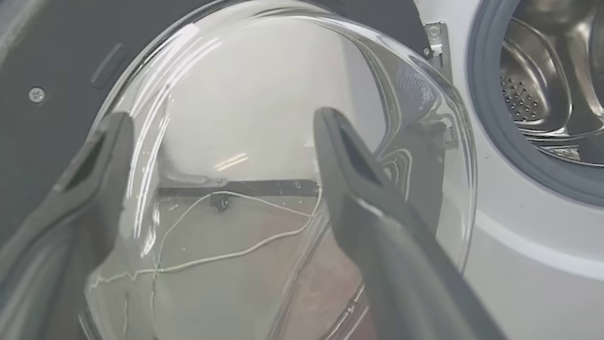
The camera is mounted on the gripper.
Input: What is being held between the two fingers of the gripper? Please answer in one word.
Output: Nothing
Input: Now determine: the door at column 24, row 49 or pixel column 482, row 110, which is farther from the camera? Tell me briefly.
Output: Pixel column 482, row 110.
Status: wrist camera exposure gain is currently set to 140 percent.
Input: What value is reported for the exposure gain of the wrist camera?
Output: The reported exposure gain is 140 percent.
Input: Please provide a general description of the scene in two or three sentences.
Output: The view shows a front-loading washing machine with its clear, rounded door standing open. Two grey gripper fingers extend into the foreground in front of the door, and part of a shiny metal drum is visible at the upper right. A thin, pale cord can be seen in the area of the transparent door.
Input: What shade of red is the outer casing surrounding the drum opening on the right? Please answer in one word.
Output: White
